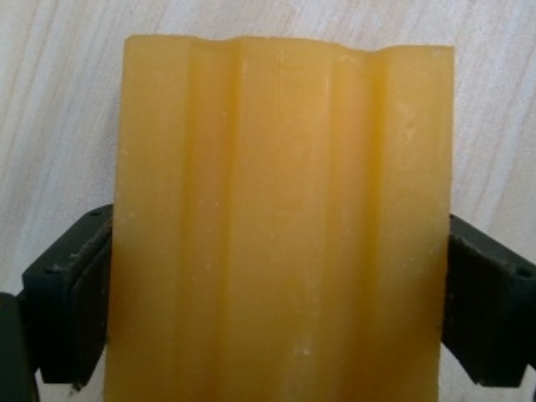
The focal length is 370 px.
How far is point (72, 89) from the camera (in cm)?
11.0
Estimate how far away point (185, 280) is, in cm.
7.1
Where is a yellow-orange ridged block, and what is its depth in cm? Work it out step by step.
Location: (278, 226)
Endpoints: (114, 215), (447, 232)
Span in the image = √((447 − 114)² + (232 − 215)²) = 333 px
Actual span ≈ 6.6 cm
Depth = focal length × actual span ÷ span in the image = 370 × 6.6 ÷ 333 = 7.3 cm
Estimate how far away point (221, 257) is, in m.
0.07
